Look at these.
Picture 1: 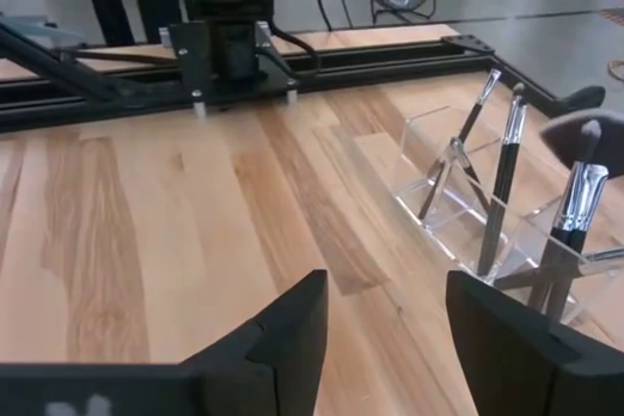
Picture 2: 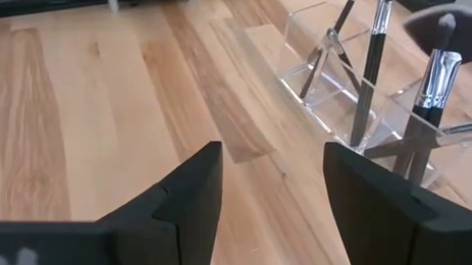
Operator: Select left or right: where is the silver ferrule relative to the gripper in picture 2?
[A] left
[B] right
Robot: [B]
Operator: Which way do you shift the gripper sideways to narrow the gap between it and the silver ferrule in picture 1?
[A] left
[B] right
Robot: [B]
